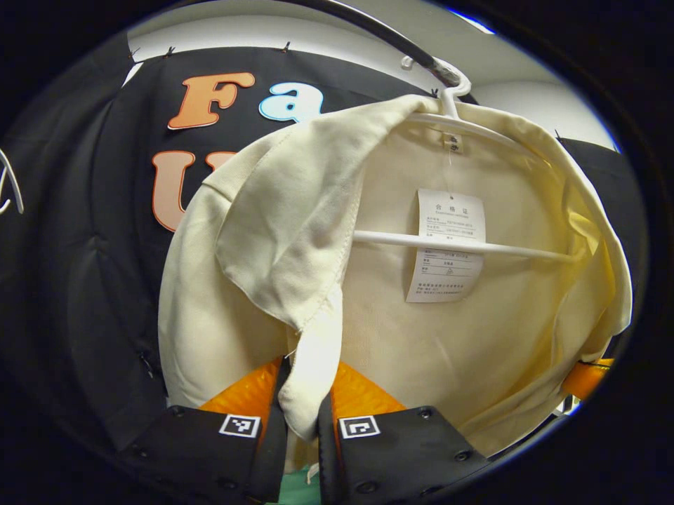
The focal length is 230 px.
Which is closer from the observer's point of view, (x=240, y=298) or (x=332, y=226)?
(x=332, y=226)

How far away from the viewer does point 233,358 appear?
0.410 ft

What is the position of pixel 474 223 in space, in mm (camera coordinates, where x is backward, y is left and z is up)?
(-129, -93, 22)

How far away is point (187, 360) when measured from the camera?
114 mm

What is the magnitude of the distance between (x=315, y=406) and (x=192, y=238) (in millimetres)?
129

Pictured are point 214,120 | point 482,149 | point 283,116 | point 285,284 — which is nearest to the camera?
point 285,284

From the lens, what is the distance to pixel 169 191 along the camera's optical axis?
0.57 meters

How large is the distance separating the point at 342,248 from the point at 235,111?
0.81 m

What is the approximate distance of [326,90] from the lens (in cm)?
67.8

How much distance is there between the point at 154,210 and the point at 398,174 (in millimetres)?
800

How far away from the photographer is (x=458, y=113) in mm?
111

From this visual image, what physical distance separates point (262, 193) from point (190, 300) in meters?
0.09

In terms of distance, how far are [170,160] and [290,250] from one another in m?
0.77

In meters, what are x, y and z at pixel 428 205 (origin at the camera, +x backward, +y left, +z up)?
(-0.133, -0.059, 0.034)

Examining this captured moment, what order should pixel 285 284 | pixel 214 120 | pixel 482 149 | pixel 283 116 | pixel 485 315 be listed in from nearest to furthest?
1. pixel 285 284
2. pixel 482 149
3. pixel 485 315
4. pixel 214 120
5. pixel 283 116

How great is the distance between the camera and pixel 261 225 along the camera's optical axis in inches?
4.24

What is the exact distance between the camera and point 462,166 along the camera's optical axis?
130 mm

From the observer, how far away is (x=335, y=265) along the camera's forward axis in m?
0.10

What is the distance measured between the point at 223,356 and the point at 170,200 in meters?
0.71

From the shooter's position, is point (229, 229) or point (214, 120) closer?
point (229, 229)

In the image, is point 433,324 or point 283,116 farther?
point 283,116

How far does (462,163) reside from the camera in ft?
0.43

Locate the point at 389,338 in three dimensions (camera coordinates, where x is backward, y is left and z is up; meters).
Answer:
(-0.147, -0.039, -0.069)
